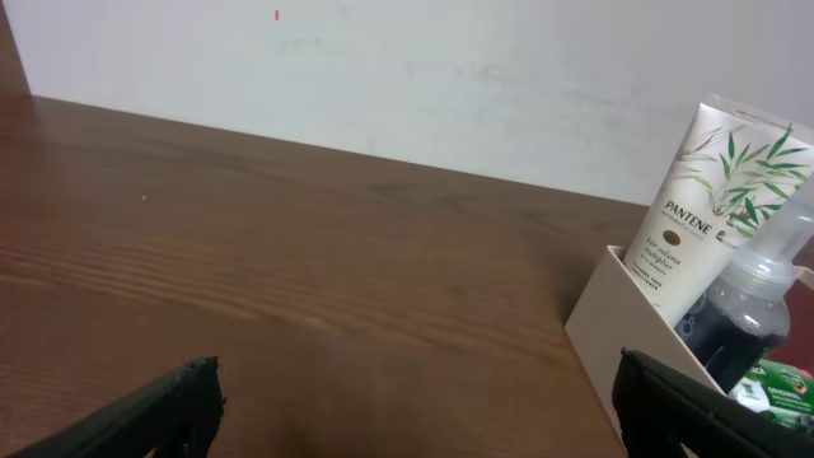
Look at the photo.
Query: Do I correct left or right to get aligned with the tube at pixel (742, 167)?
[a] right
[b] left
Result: [a]
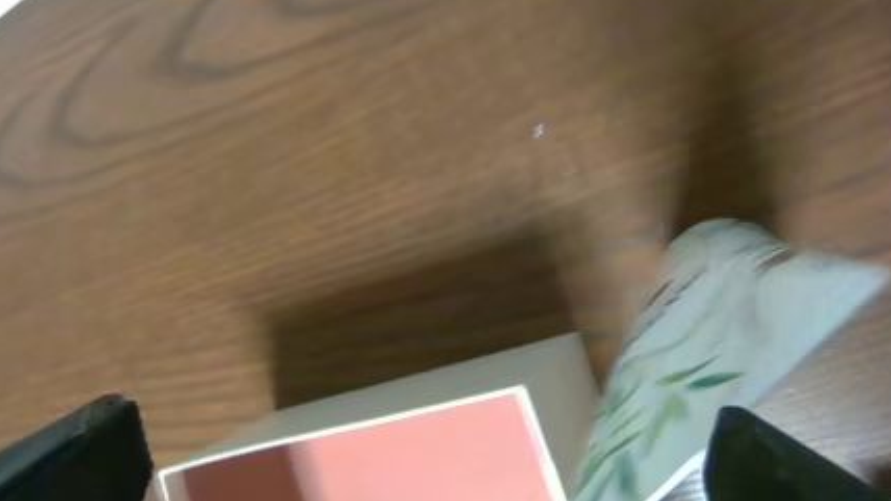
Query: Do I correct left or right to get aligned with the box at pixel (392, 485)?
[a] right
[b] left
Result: [b]
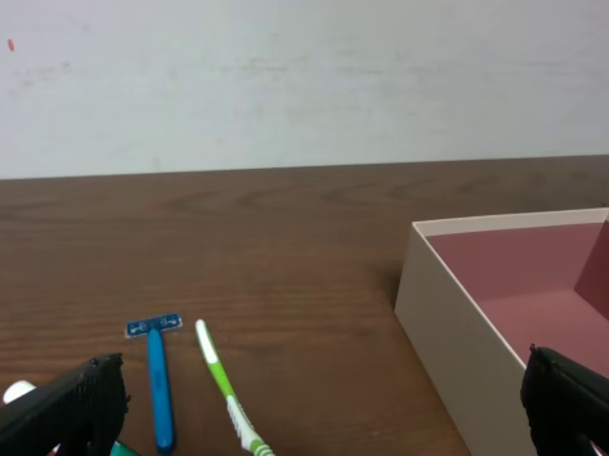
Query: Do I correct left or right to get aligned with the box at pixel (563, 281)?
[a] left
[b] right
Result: [b]
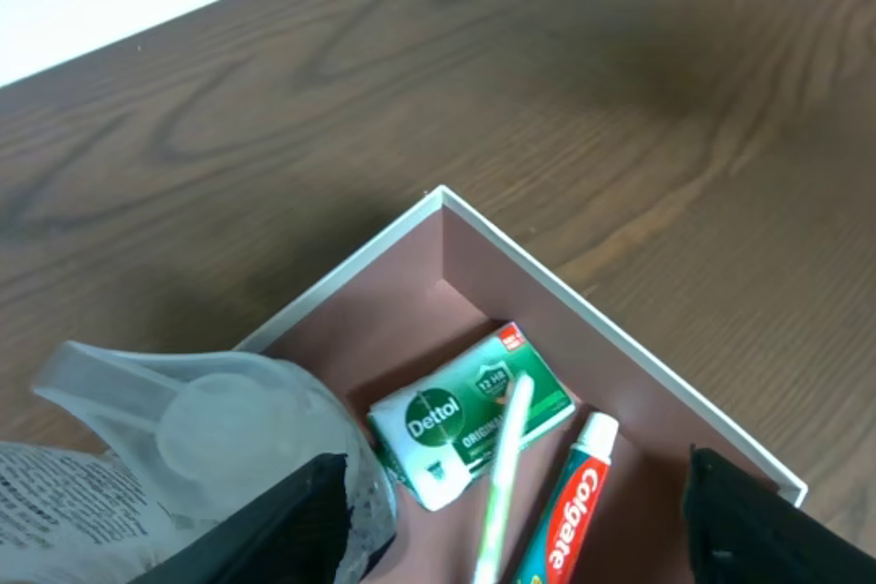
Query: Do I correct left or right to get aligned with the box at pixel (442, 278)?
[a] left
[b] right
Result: [a]
